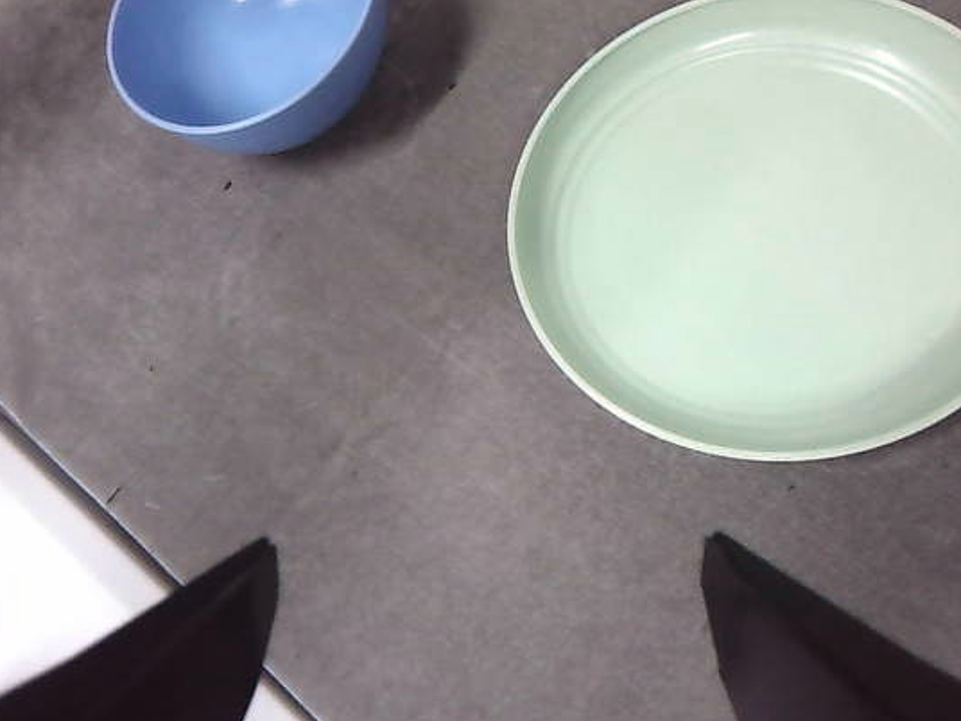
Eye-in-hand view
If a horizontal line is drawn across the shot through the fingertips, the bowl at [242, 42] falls above it.
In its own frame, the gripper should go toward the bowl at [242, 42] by 13cm to the left and 8cm up.
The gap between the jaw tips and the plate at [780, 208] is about 26cm.
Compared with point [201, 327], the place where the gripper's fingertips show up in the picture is lower.
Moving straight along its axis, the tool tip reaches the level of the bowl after 35cm.
